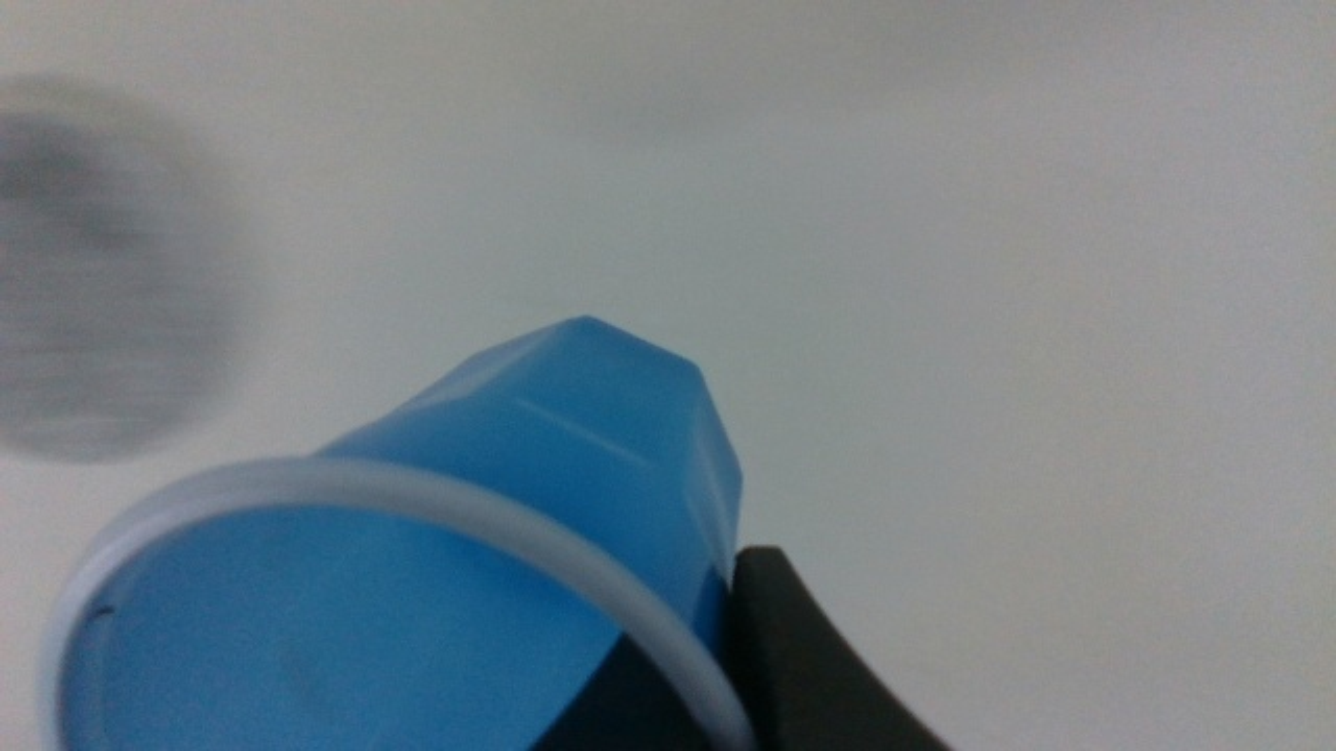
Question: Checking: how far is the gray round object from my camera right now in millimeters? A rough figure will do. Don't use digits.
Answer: two hundred forty-two millimetres

